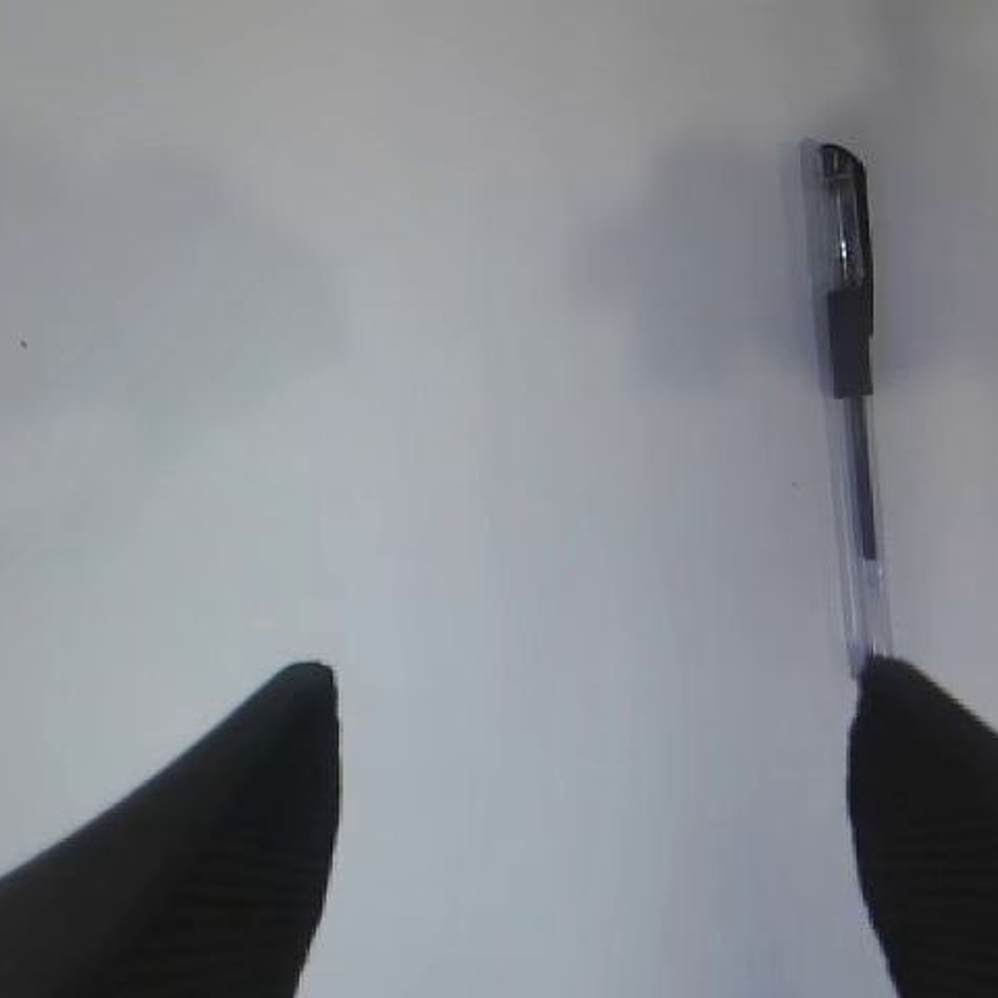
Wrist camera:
How far would my fingertips travel in a straight line to get to the black cap near (x=853, y=385)?
A. 119.8 cm
B. 64.4 cm
C. 34.6 cm
D. 18.6 cm
D
